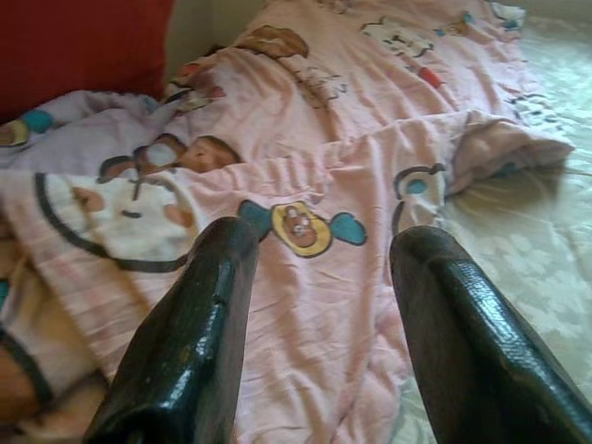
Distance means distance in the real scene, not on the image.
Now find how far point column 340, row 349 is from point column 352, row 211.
approximately 16.9 cm
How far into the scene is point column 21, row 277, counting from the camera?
approximately 29.9 cm
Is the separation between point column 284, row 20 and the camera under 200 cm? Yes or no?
yes
